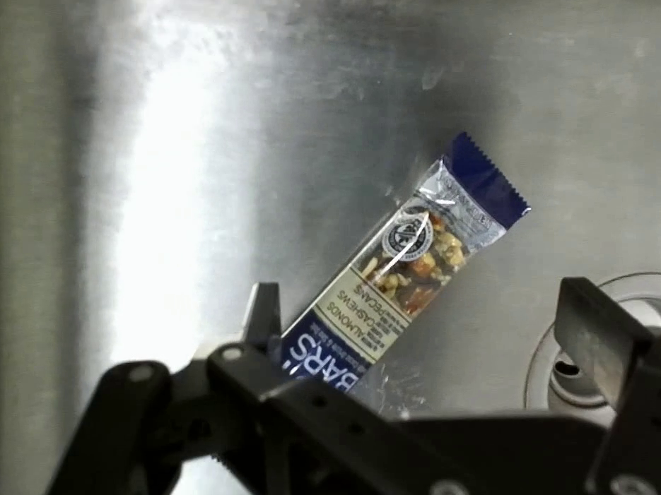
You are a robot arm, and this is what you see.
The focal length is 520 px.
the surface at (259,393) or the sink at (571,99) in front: the surface at (259,393)
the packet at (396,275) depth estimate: 202 mm
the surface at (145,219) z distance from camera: 201 mm
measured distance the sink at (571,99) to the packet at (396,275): 106 mm
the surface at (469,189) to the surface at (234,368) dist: 134 mm
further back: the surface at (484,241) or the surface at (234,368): the surface at (484,241)
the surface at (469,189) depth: 207 mm
